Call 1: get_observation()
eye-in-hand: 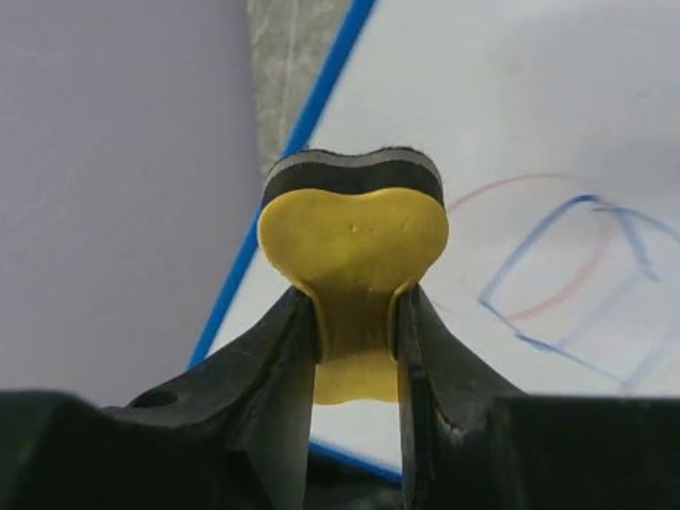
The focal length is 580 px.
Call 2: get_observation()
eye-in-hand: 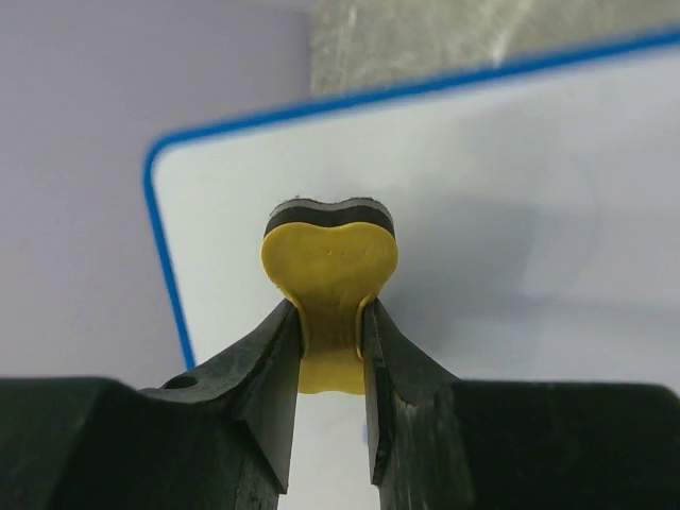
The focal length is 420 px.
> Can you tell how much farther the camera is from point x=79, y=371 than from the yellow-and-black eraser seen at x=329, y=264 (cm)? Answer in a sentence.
The range offset of point x=79, y=371 beyond the yellow-and-black eraser seen at x=329, y=264 is 42.4 cm.
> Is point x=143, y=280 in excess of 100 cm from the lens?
No.
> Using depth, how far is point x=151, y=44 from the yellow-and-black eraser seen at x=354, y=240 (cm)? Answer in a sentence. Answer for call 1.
A string stretched from point x=151, y=44 to the yellow-and-black eraser seen at x=354, y=240 would measure 56.5 cm.
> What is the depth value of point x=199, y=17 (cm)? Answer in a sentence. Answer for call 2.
The depth of point x=199, y=17 is 50.8 cm.
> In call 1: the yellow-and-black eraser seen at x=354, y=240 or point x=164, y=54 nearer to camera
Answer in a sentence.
Looking at the yellow-and-black eraser seen at x=354, y=240 and point x=164, y=54, what sits nearer the lens is the yellow-and-black eraser seen at x=354, y=240.
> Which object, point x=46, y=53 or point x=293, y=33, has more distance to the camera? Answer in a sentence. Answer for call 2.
Between point x=46, y=53 and point x=293, y=33, the object deeper in the scene is point x=293, y=33.
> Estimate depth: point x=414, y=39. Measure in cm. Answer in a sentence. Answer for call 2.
The photo places point x=414, y=39 at a depth of 31.6 cm.
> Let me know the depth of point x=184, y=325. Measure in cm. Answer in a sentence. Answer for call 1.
Point x=184, y=325 sits 66.3 cm from the camera.
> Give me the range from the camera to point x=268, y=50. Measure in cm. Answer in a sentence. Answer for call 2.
Point x=268, y=50 lies at roughly 54.5 cm from the camera.
